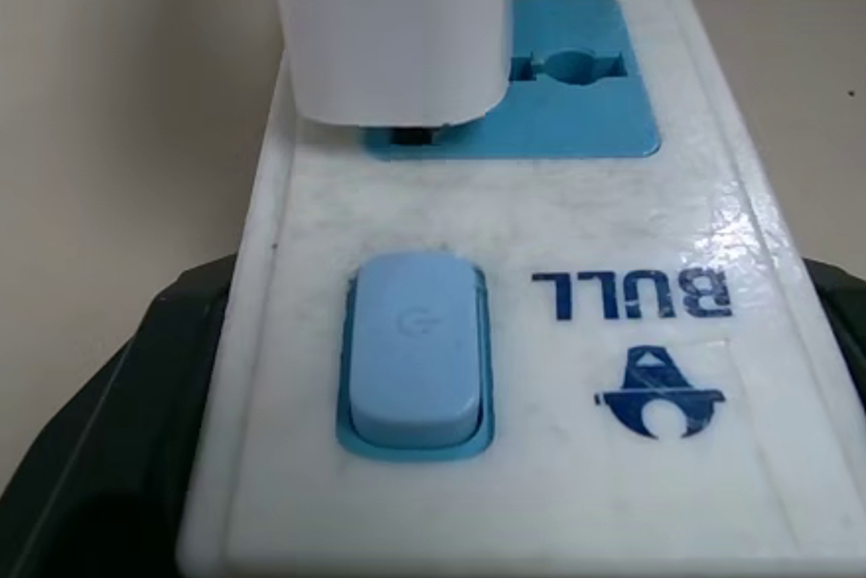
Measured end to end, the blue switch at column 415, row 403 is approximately 0.02 m.
